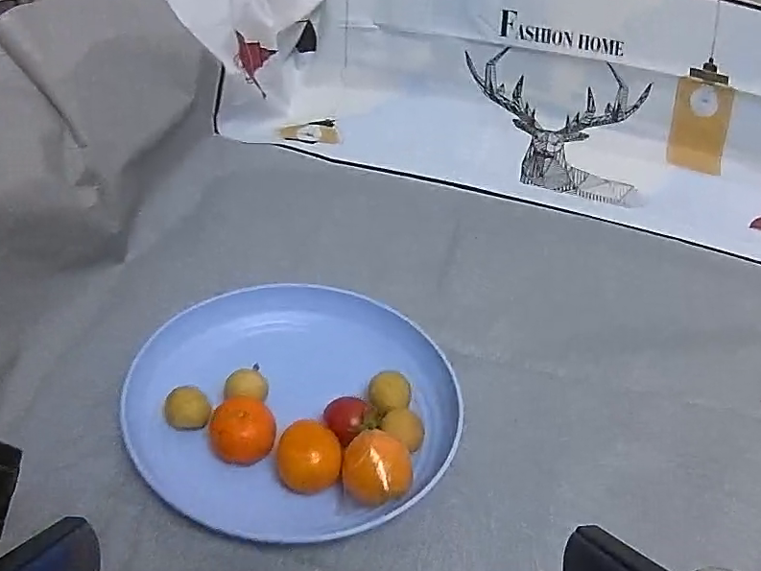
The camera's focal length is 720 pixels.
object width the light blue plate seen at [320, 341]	8 in
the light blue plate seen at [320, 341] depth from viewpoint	18 in
